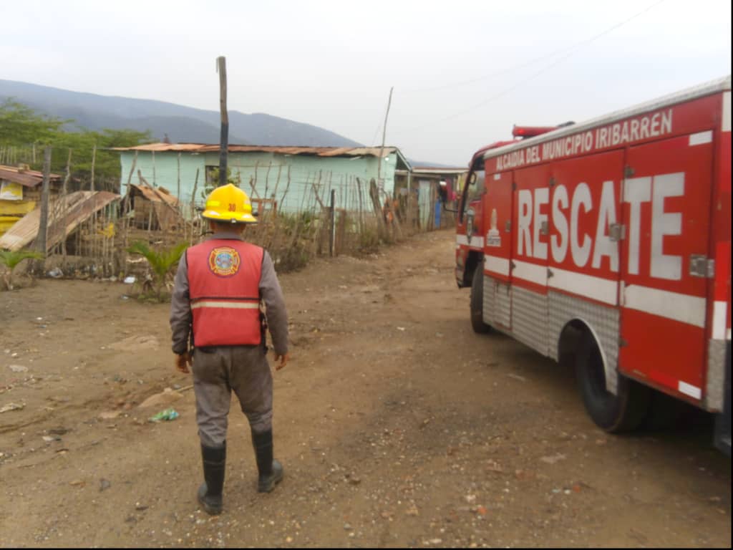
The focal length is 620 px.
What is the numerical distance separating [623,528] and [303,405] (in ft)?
9.48

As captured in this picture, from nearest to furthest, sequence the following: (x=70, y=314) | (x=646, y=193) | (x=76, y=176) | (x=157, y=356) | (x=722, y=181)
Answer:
(x=722, y=181) → (x=646, y=193) → (x=157, y=356) → (x=70, y=314) → (x=76, y=176)

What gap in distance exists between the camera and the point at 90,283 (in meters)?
10.8

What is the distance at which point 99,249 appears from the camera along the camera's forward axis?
11.3 metres

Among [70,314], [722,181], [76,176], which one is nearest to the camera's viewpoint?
[722,181]

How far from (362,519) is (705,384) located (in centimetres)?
189

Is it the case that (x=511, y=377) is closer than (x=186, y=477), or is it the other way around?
(x=186, y=477)

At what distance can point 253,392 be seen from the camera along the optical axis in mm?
3588

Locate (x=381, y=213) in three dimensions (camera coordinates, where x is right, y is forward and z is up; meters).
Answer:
(0.42, 17.58, 1.74)

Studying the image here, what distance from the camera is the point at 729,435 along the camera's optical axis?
3012 mm

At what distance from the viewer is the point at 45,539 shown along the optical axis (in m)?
3.35

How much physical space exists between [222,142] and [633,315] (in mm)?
7604

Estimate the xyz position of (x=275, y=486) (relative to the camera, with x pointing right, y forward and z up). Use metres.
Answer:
(-0.55, 3.75, -1.28)

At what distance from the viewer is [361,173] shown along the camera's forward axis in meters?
21.8

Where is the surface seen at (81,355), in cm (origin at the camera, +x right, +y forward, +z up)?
(-311, 676, -88)

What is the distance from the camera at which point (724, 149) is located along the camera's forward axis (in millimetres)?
2977

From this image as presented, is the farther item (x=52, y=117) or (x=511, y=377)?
(x=52, y=117)

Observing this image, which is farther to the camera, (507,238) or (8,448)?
(507,238)

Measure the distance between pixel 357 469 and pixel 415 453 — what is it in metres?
0.42

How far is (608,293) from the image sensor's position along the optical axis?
401cm

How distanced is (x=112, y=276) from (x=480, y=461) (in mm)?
9070

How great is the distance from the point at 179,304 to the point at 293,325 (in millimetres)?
4924

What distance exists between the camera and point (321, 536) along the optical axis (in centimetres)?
315
